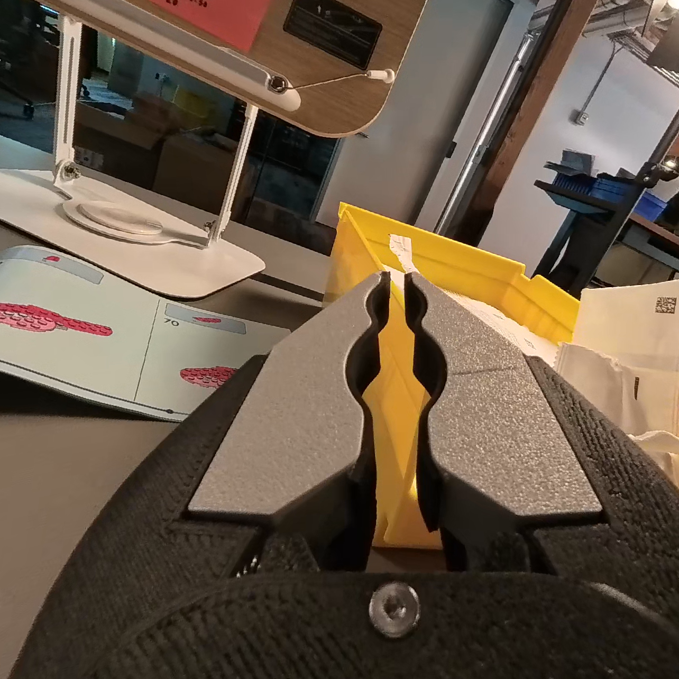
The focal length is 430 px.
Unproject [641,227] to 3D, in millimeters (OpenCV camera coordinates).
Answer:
(1405, -518, 1757)

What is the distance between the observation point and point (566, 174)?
82.94 inches

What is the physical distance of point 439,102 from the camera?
365.6cm

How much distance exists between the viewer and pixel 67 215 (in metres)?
0.369

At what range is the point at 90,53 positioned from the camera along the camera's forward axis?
4.209 m

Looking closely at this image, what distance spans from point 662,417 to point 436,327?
0.719ft

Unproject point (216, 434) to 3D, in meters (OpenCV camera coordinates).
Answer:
(-0.021, 0.017, 0.083)

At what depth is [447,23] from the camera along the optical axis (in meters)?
3.355

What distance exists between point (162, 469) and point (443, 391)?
52 millimetres

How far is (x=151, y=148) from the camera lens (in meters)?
2.625

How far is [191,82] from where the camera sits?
12.669ft

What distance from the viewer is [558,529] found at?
0.197 ft

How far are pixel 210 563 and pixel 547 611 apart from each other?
0.044 metres

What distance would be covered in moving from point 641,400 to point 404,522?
184 mm

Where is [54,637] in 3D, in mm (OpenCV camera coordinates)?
(-33, 35, 59)

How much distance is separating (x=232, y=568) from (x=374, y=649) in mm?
23

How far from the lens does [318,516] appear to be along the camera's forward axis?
0.071 meters
